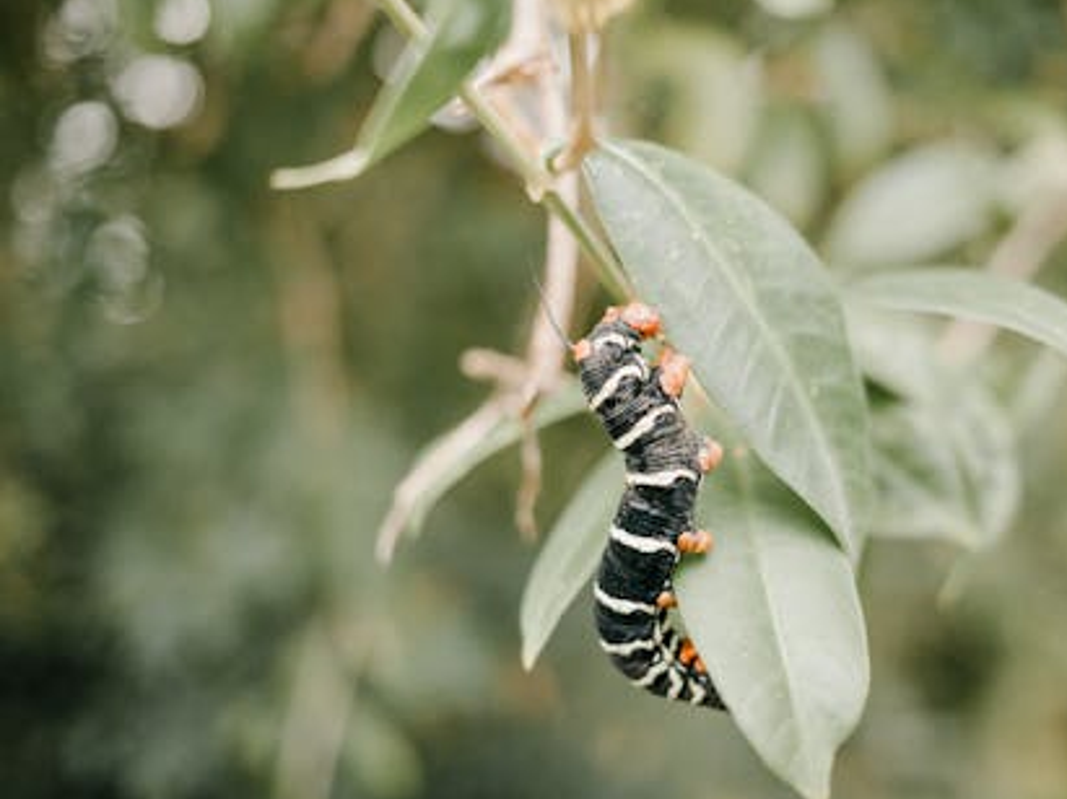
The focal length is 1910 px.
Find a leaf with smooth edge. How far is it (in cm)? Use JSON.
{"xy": [746, 320], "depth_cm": 36.2}
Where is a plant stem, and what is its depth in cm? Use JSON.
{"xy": [590, 245], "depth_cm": 36.6}
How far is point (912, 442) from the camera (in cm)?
46.8
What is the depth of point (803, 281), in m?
0.368
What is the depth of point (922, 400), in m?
0.475
